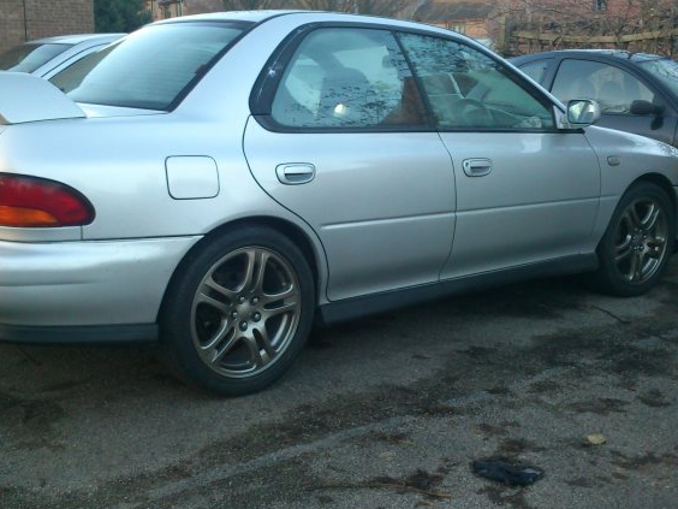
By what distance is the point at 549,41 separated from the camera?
12.1 m

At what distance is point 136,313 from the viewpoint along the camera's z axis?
335cm

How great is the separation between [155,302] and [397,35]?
1974 mm

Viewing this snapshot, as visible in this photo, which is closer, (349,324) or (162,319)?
(162,319)

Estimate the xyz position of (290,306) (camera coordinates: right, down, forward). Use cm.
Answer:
(-21, 23, 384)

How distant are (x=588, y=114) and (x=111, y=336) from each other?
3.03 meters

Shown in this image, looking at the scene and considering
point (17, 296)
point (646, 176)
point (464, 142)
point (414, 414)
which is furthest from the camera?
point (646, 176)

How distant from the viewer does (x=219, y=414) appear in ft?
11.9

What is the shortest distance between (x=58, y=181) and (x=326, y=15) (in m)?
1.74

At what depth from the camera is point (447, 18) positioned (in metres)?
49.2

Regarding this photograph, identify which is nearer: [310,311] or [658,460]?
[658,460]

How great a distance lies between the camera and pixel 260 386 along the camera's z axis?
12.6 feet

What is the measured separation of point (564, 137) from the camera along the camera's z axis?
5074 millimetres

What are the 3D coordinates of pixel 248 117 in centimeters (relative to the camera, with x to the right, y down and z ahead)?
(-38, -58, 368)

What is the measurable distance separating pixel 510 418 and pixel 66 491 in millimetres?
1796

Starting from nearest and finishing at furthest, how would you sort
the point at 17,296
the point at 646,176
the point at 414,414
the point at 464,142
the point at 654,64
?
the point at 17,296
the point at 414,414
the point at 464,142
the point at 646,176
the point at 654,64

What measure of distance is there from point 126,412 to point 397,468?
1196 millimetres

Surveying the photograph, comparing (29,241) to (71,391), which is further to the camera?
(71,391)

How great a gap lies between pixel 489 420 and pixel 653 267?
2.62 m

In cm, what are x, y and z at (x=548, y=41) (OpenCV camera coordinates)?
(286, -291, 1211)

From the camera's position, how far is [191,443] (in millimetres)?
3349

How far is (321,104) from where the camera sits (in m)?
4.01

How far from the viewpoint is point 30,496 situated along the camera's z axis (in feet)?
9.58
